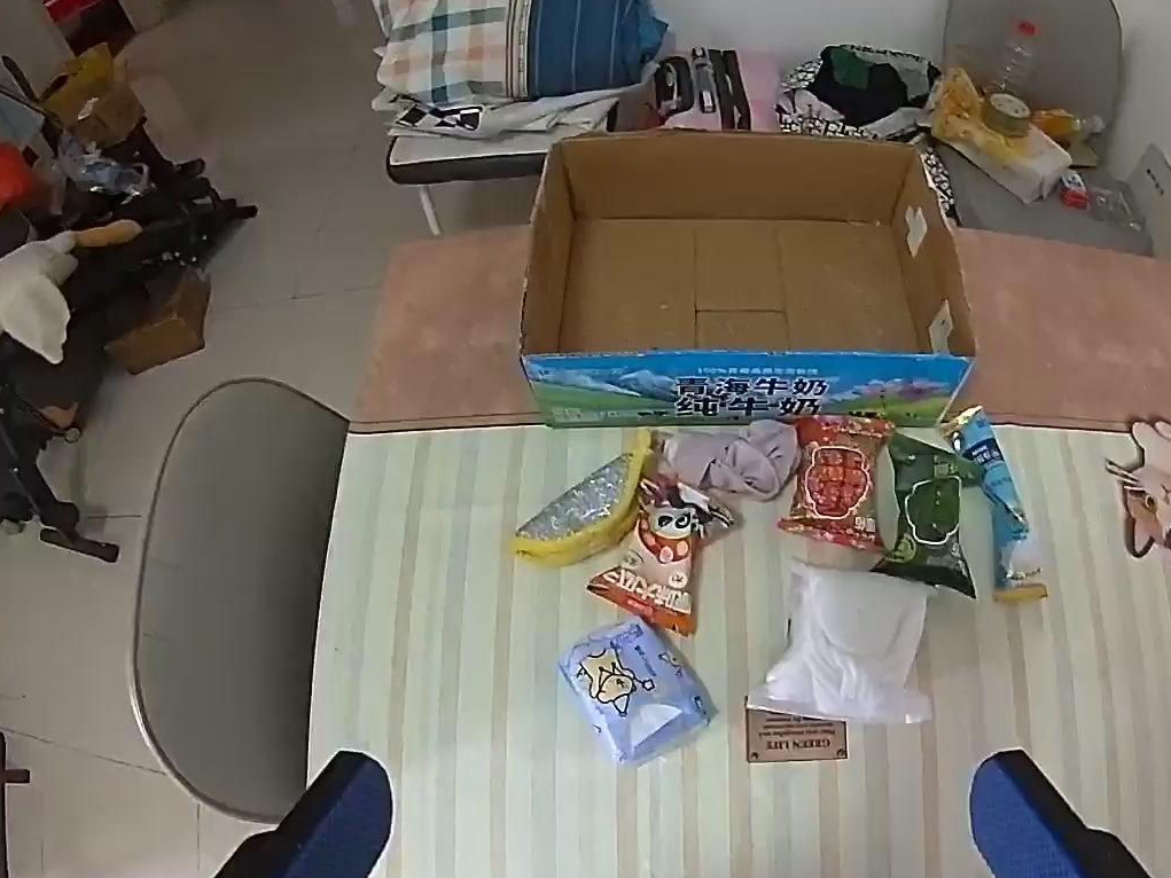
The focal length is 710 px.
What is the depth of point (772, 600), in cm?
52.3
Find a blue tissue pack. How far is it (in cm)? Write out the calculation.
Location: (635, 694)
Opposite edges: (598, 631), (675, 746)
Size in the image = sqrt((675 - 598)^2 + (746 - 631)^2) = 138 px
Real size ≈ 9.7 cm
Distance from the camera = focal length * real size / size in the image = 710 * 9.7 / 138 = 49.9 cm
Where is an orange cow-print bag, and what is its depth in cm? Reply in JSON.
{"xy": [664, 562], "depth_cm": 50.2}
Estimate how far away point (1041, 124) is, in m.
1.014
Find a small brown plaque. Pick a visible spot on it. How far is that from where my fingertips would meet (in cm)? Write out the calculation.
Where the fingertips would meet: at (678, 731), depth ≈ 13.1 cm
Small brown plaque: at (796, 742), depth ≈ 48.9 cm
Ahead = object depth - fingertip depth = 48.9 - 13.1 = 35.8 cm
Right of the fingertips ≈ 8.3 cm
Down from the fingertips ≈ 10.4 cm
Straight-line distance = sqrt(ahead^2 + right^2 + down^2) = sqrt(35.8^2 + 8.3^2 + 10.4^2) = 38.2 cm
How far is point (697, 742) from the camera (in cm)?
49.0
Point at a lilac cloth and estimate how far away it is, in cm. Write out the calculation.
Location: (739, 464)
Opposite edges: (661, 461), (798, 461)
Size in the image = 798 - 661 = 137 px
Real size ≈ 10.2 cm
Distance from the camera = focal length * real size / size in the image = 710 * 10.2 / 137 = 52.9 cm
